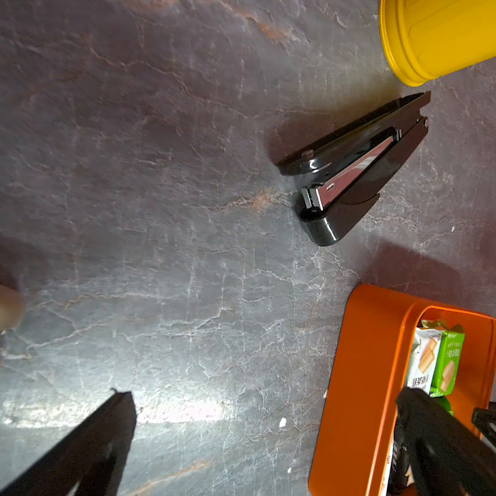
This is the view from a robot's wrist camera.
[request] Operator question: how far should I jog the arm left/right and up/down to center on the black stapler @ (351,172)? In centimetres, please. Format: JSON Count right and up as positive.
[reply] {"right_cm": 6.0, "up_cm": 4.2}
[request] What is the forward (approach-axis) distance from the jaw tips to the box @ (368,365)? In centimetres, please. Format: JSON
[reply] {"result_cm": 9.4}
[request] Tell me the gap between the fingertips and the yellow pen bucket @ (453,34). In centimetres, please. Format: JSON
[reply] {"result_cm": 26.0}
[request] remaining TCP advance to the black stapler @ (351,172)? In centimetres, please. Format: JSON
[reply] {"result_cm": 13.9}
[request] Where's the box @ (368,365) relative to the claw, left or right? Format: JSON
[reply] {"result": "right"}
